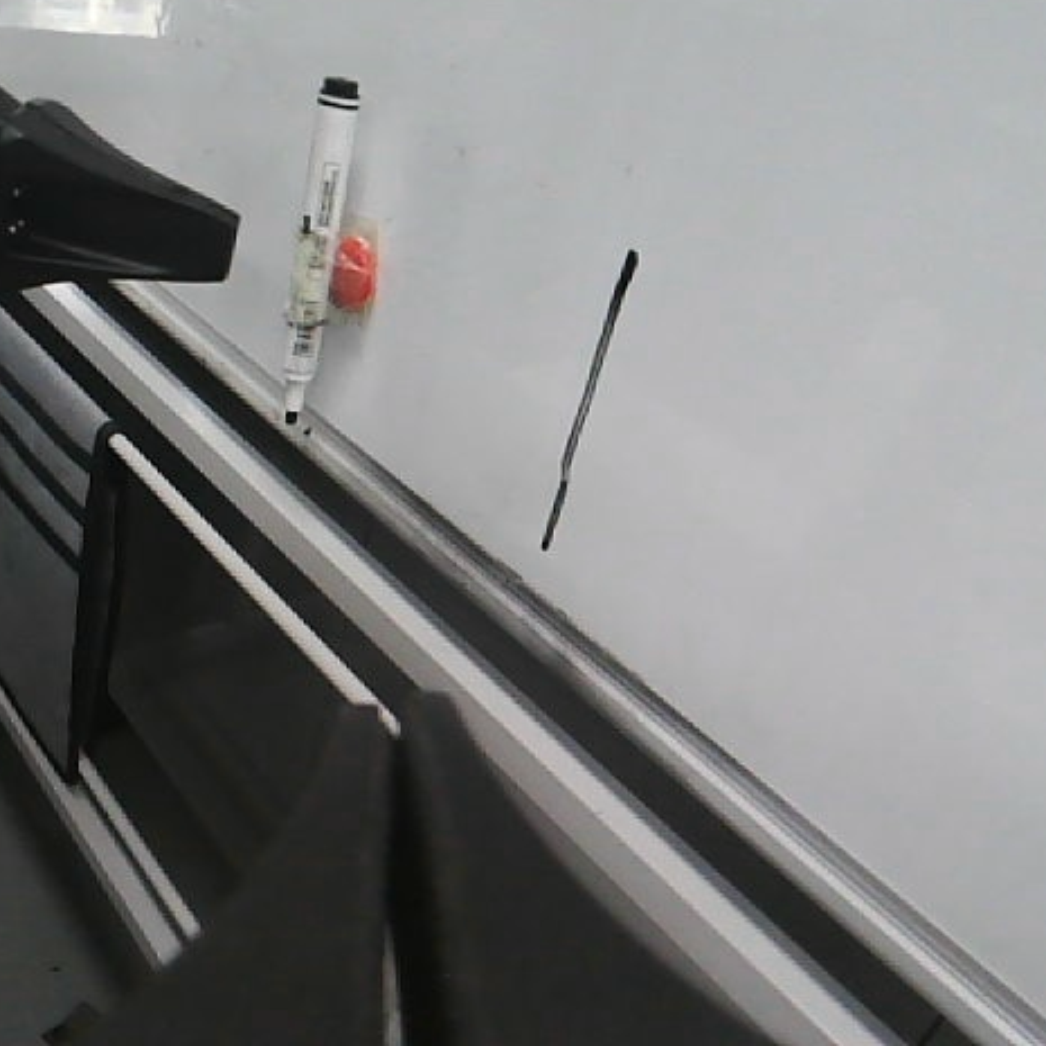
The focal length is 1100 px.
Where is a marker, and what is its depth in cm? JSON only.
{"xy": [338, 102], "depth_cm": 39.4}
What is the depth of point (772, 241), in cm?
29.4
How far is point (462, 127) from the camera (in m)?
0.376
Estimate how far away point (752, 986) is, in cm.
33.8
